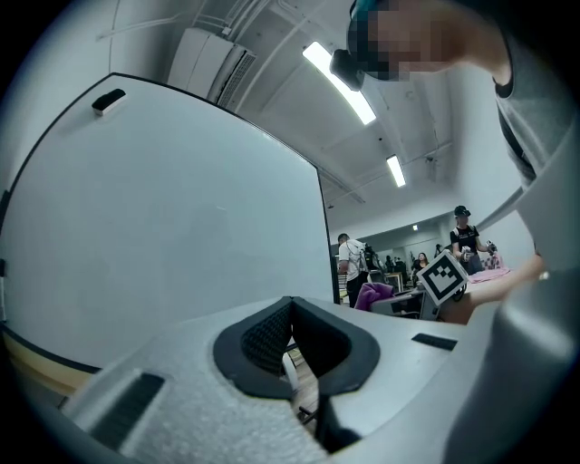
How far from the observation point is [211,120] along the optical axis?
38.4 centimetres

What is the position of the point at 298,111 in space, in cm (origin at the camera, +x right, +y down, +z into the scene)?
(16.4, -187.7, 177.8)

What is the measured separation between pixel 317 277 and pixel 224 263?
0.359m

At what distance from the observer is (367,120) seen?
1.346 metres

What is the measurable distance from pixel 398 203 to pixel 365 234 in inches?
57.69

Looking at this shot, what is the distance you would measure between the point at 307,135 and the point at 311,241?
246.3 centimetres

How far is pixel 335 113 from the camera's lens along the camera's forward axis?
5.878ft

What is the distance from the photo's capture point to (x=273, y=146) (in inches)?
22.63

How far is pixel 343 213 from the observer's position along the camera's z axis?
493.2 cm

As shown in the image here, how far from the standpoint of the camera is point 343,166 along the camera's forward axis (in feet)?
9.751

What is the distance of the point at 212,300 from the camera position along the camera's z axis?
263 millimetres

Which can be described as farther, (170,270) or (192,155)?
(192,155)

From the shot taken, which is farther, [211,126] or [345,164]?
[345,164]

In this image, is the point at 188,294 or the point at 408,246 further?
the point at 408,246

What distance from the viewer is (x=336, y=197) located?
165.81 inches

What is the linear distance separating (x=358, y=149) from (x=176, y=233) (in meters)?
3.273

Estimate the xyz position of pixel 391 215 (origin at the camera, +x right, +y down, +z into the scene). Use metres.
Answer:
(3.218, -0.426, 3.696)

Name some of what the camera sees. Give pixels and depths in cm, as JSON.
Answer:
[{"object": "cloth", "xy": [373, 294], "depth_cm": 23.2}, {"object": "whiteboard", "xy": [164, 209], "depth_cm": 24.4}]
